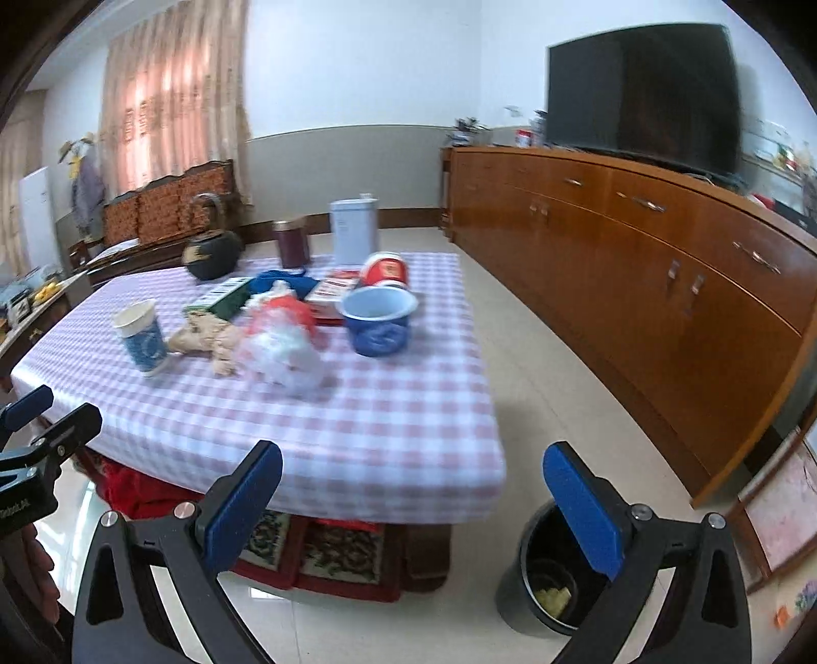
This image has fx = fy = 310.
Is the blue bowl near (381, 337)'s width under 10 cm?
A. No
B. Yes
B. Yes
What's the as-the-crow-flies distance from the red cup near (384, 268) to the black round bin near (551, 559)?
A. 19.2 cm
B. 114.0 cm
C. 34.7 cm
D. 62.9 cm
D. 62.9 cm
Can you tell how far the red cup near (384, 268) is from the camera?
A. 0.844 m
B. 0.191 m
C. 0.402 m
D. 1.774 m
C. 0.402 m
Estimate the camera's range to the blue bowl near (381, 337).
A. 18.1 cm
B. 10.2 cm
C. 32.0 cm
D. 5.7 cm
C. 32.0 cm
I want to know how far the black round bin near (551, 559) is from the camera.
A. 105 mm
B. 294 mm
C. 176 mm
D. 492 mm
D. 492 mm
